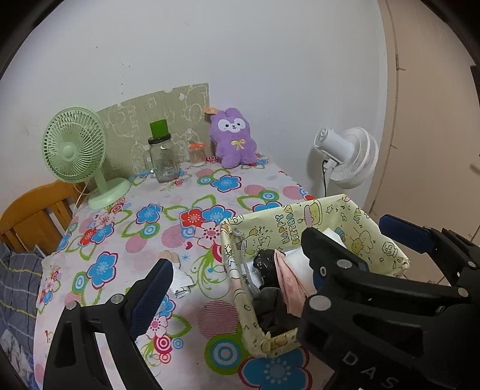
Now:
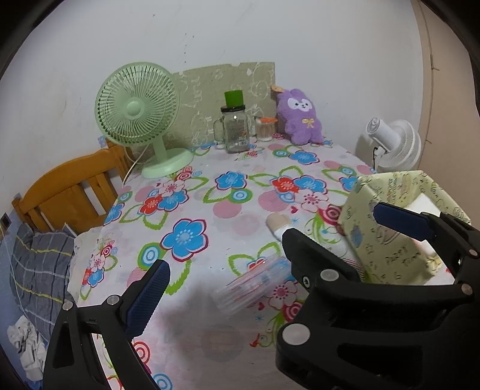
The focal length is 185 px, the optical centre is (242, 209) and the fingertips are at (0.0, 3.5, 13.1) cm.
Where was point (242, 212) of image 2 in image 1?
[145, 248]
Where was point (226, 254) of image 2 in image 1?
[124, 286]
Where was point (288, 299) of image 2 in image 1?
[159, 331]
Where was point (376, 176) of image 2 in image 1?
[253, 215]
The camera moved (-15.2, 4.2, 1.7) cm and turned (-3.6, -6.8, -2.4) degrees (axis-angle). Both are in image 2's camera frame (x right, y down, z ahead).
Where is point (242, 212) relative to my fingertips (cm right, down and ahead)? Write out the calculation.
Same point in image 1: (145, 248)
Lens distortion: too large to triangulate
Estimated depth ≈ 32.9 cm
Right of the camera = (x − centre x) × depth ÷ focal length = (242 − 242) × 32.9 ÷ 185 = 0.0 cm
Down from the camera = (y − centre y) × depth ÷ focal length = (212 − 209) × 32.9 ÷ 185 = 0.5 cm
From the fingertips = (right, down, depth) − fingertips = (0.0, 0.5, 32.9) − (0.0, 3.5, 13.1) = (0.0, -3.0, 19.8) cm
If I closed now, would that point be between the fingertips? no
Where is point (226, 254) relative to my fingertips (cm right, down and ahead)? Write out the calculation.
Same point in image 1: (124, 286)
Lens distortion: too large to triangulate
Estimated depth ≈ 26.4 cm
Right of the camera = (x − centre x) × depth ÷ focal length = (226 − 242) × 26.4 ÷ 185 = -2.3 cm
Down from the camera = (y − centre y) × depth ÷ focal length = (254 − 209) × 26.4 ÷ 185 = 6.4 cm
From the fingertips = (right, down, depth) − fingertips = (-2.3, 6.4, 26.4) − (0.0, 3.5, 13.1) = (-2.3, 2.9, 13.3) cm
If I closed now, would that point be between the fingertips? no
